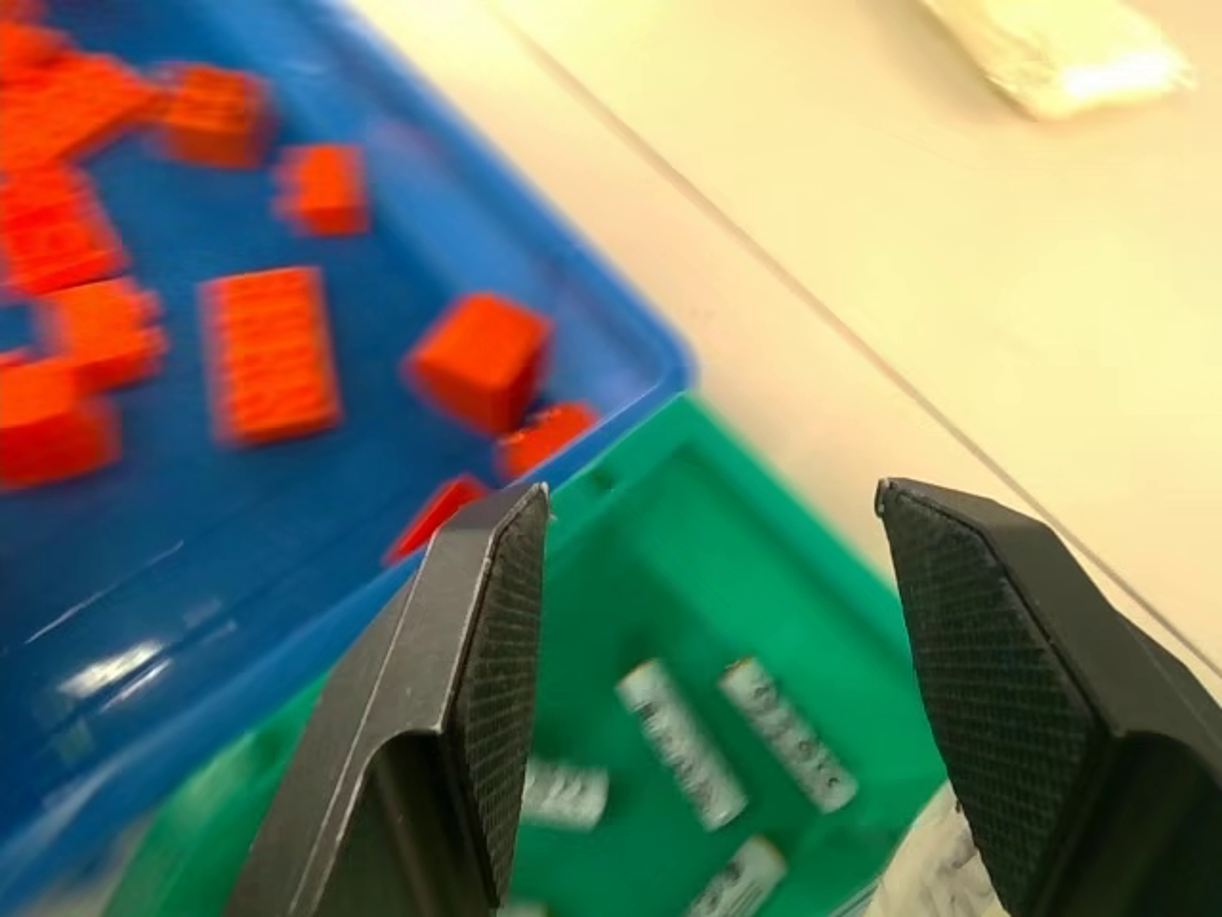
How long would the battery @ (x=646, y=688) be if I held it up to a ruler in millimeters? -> Approximately 48 mm.
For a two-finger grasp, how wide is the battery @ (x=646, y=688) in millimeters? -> Approximately 13 mm.
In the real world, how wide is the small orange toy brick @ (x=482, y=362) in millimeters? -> Approximately 38 mm.
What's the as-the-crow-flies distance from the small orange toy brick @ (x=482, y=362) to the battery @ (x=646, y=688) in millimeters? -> Approximately 107 mm.
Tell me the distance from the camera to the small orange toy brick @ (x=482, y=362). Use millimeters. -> Approximately 227 mm.
